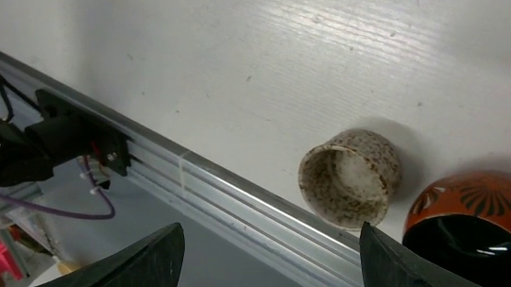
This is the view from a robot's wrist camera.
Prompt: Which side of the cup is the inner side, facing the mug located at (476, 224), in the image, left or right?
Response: Right

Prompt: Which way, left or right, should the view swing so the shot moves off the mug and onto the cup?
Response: Left

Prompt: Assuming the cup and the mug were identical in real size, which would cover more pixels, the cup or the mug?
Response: The mug

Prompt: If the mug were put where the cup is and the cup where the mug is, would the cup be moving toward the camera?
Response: Yes

